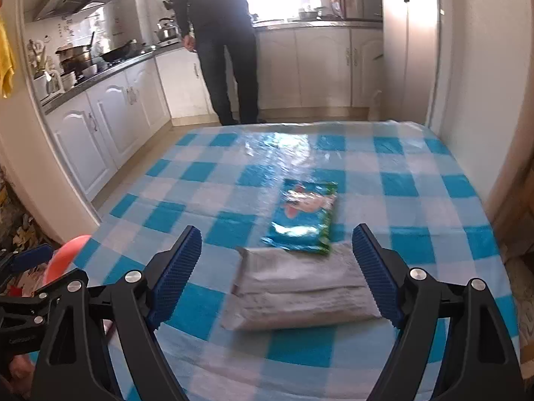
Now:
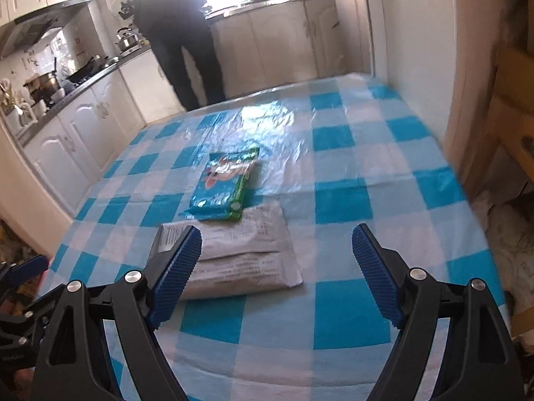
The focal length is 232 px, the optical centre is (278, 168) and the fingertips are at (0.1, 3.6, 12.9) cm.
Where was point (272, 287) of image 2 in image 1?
[362, 318]
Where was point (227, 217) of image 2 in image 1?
[317, 250]
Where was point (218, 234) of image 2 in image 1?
[309, 267]
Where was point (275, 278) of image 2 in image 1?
[365, 310]
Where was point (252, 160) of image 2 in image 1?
[332, 195]
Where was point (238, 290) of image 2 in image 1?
[332, 321]
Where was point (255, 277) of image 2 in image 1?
[349, 309]
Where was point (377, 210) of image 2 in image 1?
[438, 257]
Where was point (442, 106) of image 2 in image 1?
[490, 171]
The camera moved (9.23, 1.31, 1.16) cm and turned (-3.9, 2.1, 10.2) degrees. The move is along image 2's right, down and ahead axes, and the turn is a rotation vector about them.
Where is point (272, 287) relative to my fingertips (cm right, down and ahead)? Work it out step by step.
In image 1: (362, 318)
Lens distortion: too large to triangulate
Depth by eye ≈ 16.2 cm
Right of the camera ≈ -0.5 cm
Down from the camera ≈ 9.2 cm
Offset = (right, down, depth) - fingertips = (-0.5, 9.2, 16.2) - (0.1, 3.6, 12.9) = (-0.6, 5.6, 3.3) cm
Would closing now pinch that exact spot? no
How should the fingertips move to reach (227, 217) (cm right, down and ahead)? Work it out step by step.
In image 1: (317, 250)
Lens distortion: small
Without the rotation = (317, 250) rotated by (3.9, -2.1, -10.2) degrees = (320, 225)
Disparity in x = 320 - 227 = 93 px
Pixels from centre = 320 - 278 = 42 px
Depth = (focal length × move right - pixels from centre × move ahead) / disparity = (232 × 9.23 - 42 × 1.16) / 93 = (2141.36 - 48.72) / 93 = 2092.64 / 93 = 22.5 cm
Right of the camera ≈ -5.1 cm
Down from the camera ≈ 4.9 cm
Offset = (right, down, depth) - fingertips = (-5.1, 4.9, 22.5) - (0.1, 3.6, 12.9) = (-5.2, 1.3, 9.6) cm
Would closing now pinch that exact spot? no
